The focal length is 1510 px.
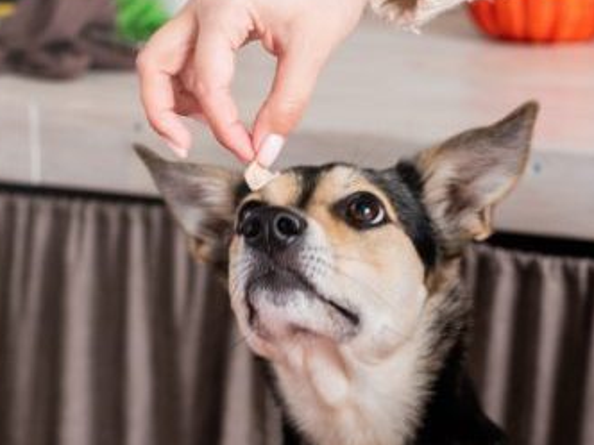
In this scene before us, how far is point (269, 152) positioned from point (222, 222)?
32cm

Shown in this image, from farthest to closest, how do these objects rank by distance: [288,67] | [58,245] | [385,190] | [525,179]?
[58,245] > [525,179] > [385,190] > [288,67]

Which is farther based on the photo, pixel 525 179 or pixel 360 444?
pixel 525 179

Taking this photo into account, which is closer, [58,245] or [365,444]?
[365,444]

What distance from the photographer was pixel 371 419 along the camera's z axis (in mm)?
1301

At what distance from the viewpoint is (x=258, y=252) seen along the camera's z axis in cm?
119

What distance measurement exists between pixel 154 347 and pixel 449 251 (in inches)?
28.4

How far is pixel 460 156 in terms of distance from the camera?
1.32 m

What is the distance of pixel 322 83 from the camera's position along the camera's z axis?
79.9 inches

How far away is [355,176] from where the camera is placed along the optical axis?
1.29 metres

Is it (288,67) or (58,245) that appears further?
(58,245)

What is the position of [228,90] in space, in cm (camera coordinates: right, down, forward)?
(-5, -9, 104)

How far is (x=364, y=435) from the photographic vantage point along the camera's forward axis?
4.28 feet

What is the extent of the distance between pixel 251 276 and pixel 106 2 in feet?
3.71

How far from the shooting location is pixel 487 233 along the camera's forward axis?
1.36 metres

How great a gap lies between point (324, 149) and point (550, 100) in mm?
328

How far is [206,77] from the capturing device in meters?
1.02

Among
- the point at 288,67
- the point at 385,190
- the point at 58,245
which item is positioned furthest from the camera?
the point at 58,245

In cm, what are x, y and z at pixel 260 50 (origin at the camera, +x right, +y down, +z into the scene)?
(-6, -26, 235)

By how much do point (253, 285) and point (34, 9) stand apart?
1125 millimetres

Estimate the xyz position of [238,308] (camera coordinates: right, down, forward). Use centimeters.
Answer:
(-5, 7, 122)

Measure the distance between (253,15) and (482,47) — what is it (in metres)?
1.30

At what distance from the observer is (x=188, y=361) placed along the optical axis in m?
1.96
